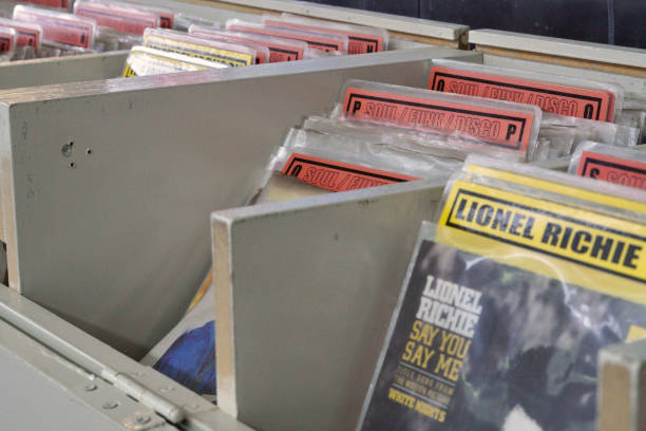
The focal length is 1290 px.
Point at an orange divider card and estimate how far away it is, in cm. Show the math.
Pixel: (440, 116)
Edges: (345, 101), (531, 131)
Apparent span = sqrt((531 - 345)**2 + (131 - 101)**2) = 188 px
True span ~ 16.5 cm
Distance = focal length * true span / apparent span = 1290 * 16.5 / 188 = 113.2 cm
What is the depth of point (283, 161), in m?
1.132
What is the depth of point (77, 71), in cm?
128.2
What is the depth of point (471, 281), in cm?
89.7
